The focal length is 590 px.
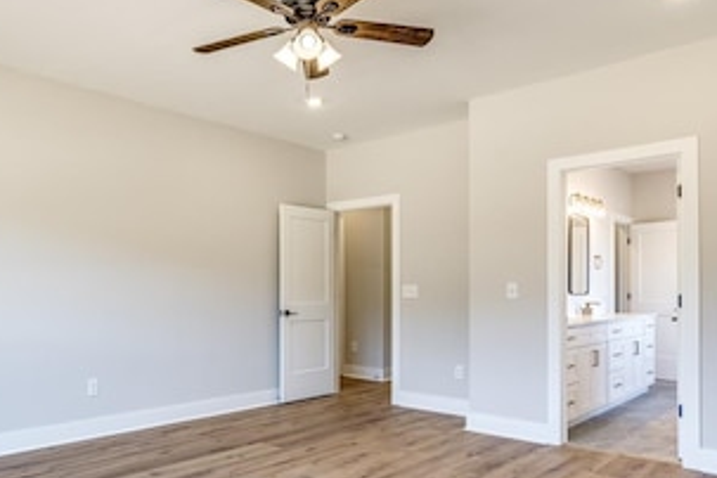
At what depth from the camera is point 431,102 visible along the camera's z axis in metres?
5.01

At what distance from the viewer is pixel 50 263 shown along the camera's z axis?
4.08m

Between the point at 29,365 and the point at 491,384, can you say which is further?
the point at 491,384

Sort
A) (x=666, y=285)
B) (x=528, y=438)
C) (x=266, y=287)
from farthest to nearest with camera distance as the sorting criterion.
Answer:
(x=666, y=285)
(x=266, y=287)
(x=528, y=438)

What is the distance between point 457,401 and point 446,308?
2.86ft

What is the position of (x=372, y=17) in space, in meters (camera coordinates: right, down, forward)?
(0.05, -1.20, 3.43)

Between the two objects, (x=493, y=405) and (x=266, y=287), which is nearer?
(x=493, y=405)

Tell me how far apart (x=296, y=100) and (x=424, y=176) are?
1617 mm

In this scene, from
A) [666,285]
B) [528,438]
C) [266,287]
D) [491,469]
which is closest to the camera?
[491,469]

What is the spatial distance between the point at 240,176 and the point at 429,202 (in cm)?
183

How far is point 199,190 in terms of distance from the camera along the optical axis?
519 cm

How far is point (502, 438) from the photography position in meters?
4.45

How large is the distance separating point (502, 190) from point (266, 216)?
2.29 meters

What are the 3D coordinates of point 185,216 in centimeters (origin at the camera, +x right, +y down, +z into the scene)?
(-153, -17, 504)

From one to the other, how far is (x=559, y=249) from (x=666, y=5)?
164cm

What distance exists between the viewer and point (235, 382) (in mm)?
5333

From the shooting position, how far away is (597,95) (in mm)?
4304

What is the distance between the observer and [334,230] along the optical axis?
6.52 metres

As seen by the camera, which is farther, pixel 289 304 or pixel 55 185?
pixel 289 304

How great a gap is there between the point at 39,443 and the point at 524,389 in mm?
3590

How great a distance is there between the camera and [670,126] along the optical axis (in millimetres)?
4012

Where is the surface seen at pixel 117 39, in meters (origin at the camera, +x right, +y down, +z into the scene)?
(-1.47, -1.18, 3.57)

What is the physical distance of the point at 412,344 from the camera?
5767mm
